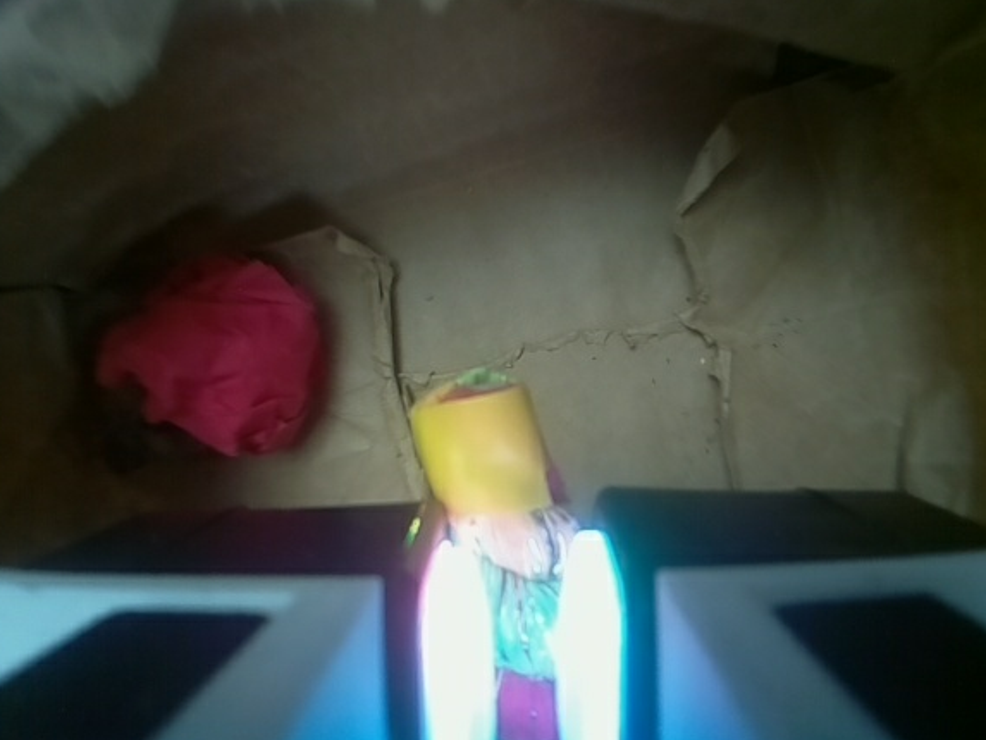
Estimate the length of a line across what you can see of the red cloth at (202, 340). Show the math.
Actual size ≈ 5.6 cm
Edge pixels: (139, 313), (313, 388)
Size in pixels = √((313 − 139)² + (388 − 313)²) = 189 px
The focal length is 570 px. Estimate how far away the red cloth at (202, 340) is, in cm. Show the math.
Depth = focal length × actual size ÷ size in pixels = 570 × 5.6 ÷ 189 = 16.9 cm
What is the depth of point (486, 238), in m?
0.19
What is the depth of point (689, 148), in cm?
18.4
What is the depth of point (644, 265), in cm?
18.9
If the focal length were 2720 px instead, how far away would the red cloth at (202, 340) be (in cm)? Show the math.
Depth = focal length × actual size ÷ size in pixels = 2720 × 5.6 ÷ 189 = 80.6 cm
